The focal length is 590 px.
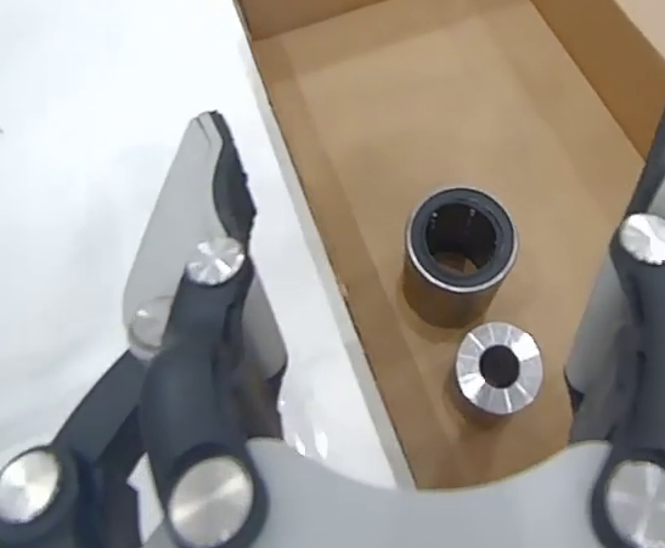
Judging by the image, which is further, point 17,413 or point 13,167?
point 13,167

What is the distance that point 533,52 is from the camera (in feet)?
1.20

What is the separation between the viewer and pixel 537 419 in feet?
0.98

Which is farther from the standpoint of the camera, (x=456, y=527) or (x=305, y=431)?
(x=305, y=431)

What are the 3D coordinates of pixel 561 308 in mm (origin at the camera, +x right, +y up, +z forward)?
(118, -22, 315)

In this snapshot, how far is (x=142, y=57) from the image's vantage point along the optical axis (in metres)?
0.40

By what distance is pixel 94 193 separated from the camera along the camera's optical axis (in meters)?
0.37

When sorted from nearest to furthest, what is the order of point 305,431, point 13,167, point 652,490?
1. point 652,490
2. point 305,431
3. point 13,167

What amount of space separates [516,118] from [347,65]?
11.8cm

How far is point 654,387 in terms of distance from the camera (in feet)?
0.23

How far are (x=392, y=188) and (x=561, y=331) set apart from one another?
12.4 cm

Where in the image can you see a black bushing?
(457,258)

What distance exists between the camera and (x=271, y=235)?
35.1cm

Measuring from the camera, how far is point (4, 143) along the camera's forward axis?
0.39 m

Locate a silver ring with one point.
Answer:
(497,369)

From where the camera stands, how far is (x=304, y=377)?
0.32 m

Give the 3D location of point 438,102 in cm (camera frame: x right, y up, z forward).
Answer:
(6.0, 10.6, 36.2)

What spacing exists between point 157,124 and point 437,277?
0.22 metres

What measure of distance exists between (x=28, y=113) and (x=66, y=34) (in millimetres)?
65
